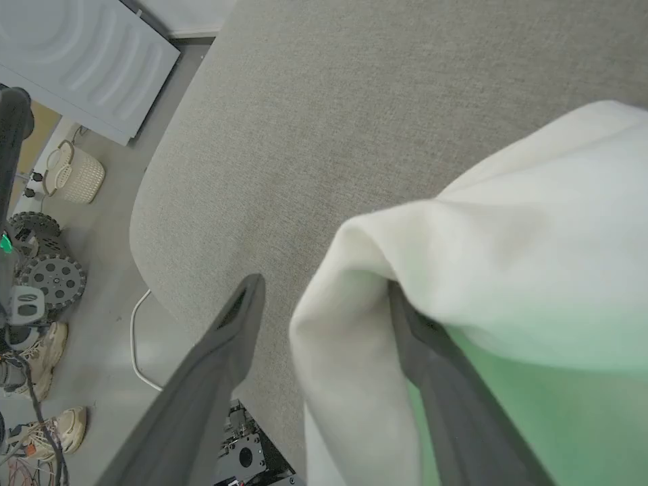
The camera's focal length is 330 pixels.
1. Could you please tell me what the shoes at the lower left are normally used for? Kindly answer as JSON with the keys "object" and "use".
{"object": "shoes", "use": "worn on the feet to protect them while walking"}
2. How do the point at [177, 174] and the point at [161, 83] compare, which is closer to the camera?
The point at [177, 174]
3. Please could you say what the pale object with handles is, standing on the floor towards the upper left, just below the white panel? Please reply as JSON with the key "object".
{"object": "basket"}
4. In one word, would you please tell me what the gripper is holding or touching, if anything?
Fabric
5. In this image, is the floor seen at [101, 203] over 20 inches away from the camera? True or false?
True
